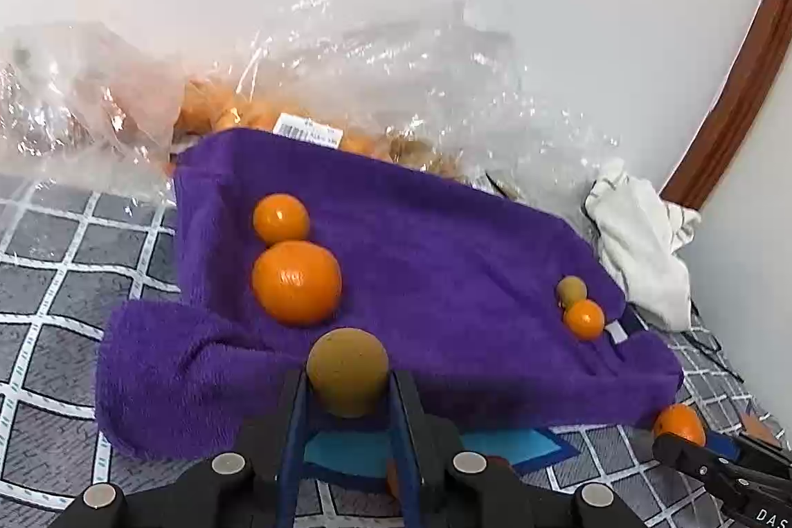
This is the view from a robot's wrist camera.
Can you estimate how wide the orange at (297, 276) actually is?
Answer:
~4.2 centimetres
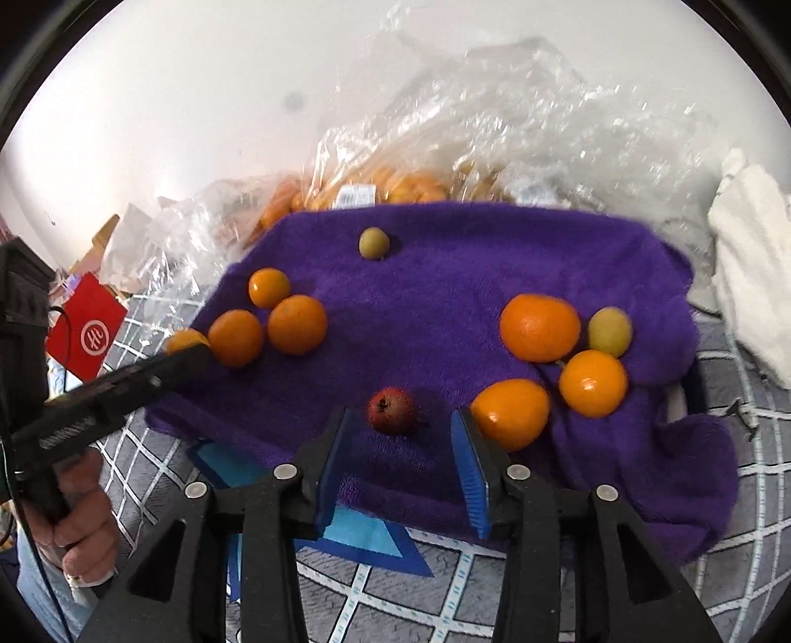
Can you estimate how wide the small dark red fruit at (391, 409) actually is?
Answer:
~2.2 centimetres
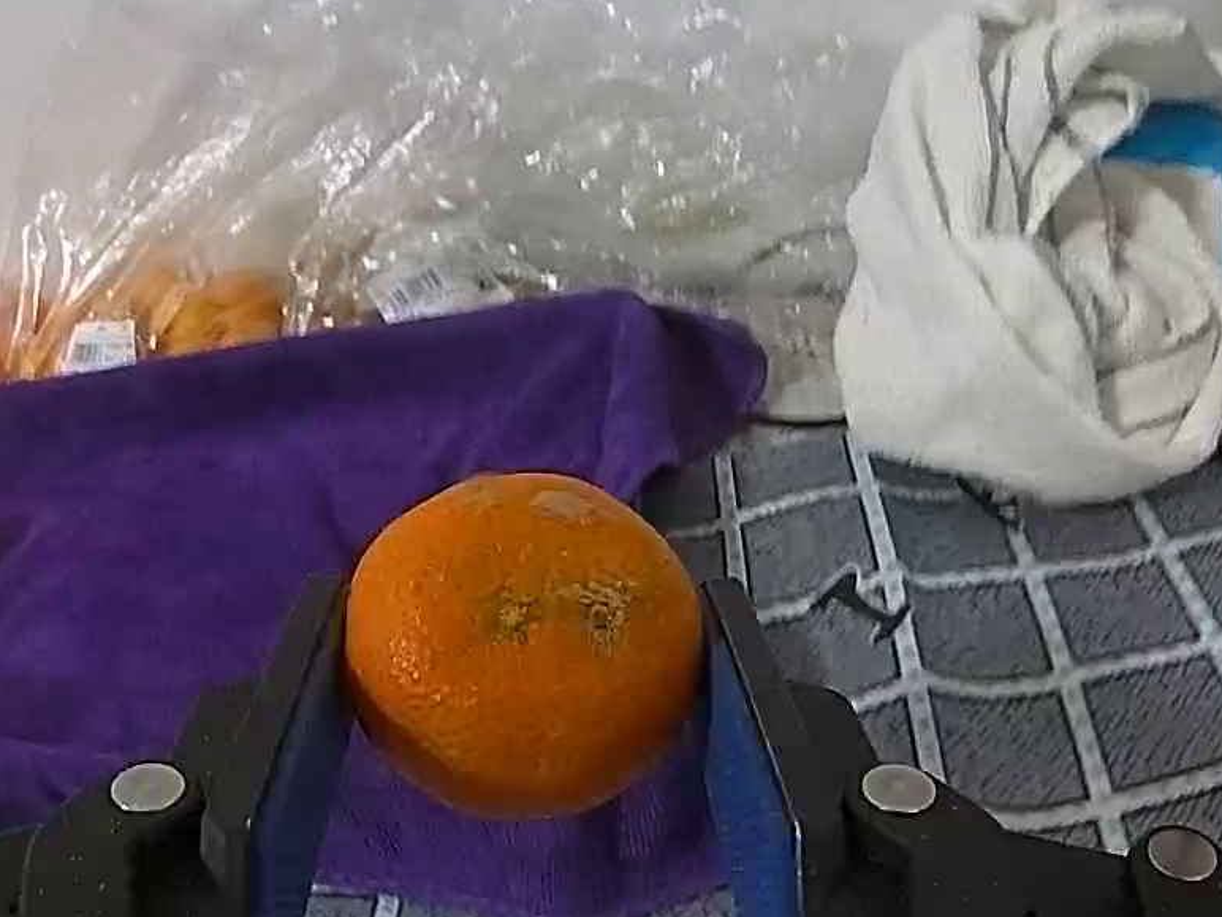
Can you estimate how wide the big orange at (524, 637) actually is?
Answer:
~4.0 centimetres
